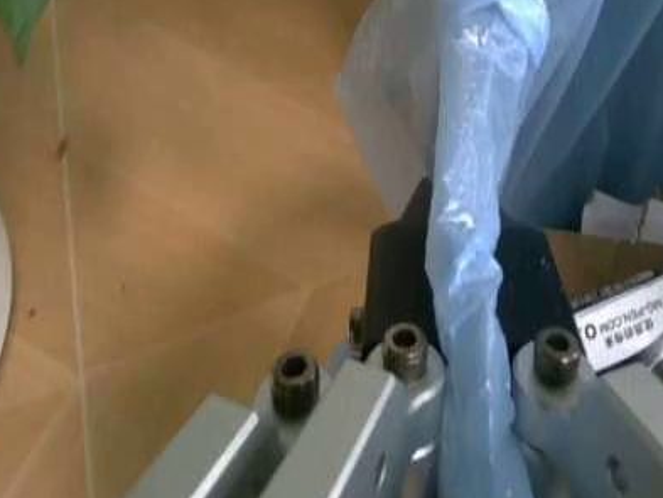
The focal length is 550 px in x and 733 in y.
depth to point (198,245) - 21.0 inches.
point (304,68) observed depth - 24.5 inches.
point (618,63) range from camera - 6.8 inches.
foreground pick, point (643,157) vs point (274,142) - Point (643,157).
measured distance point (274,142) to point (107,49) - 8.2 inches.
